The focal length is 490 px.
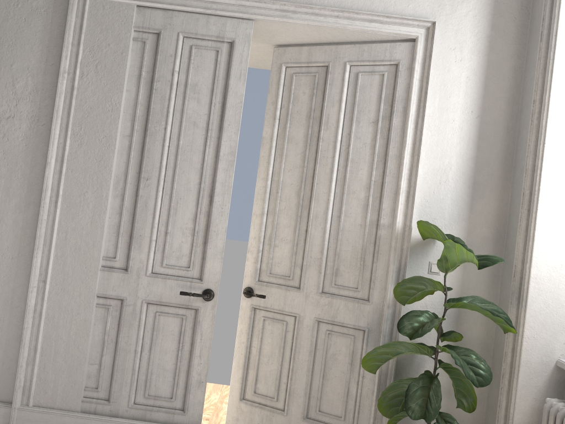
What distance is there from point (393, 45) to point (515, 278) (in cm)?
168

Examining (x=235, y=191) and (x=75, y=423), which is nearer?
(x=75, y=423)

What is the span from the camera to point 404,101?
10.5 ft

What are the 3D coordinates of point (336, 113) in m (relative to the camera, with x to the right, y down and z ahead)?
(0.38, -0.71, 3.39)

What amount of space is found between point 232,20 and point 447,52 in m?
1.43

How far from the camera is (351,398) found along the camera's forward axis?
127 inches

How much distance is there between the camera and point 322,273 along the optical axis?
3.35 metres

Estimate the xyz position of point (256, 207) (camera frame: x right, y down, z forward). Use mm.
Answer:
(-192, -61, 3582)

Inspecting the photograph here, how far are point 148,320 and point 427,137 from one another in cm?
218

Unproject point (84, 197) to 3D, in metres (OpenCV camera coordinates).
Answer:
(-1.29, -0.12, 3.19)

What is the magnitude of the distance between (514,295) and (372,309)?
2.78 ft

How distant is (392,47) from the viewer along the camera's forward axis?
3267 mm

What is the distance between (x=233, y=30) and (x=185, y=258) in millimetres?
1537

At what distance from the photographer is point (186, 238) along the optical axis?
3.22 metres

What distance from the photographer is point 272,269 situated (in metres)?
3.51

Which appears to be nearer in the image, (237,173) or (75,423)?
(75,423)

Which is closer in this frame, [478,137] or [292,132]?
[478,137]

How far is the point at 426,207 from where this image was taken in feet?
10.4

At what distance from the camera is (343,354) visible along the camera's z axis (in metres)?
3.26

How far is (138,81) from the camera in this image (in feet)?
10.7

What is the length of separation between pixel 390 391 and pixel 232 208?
138ft
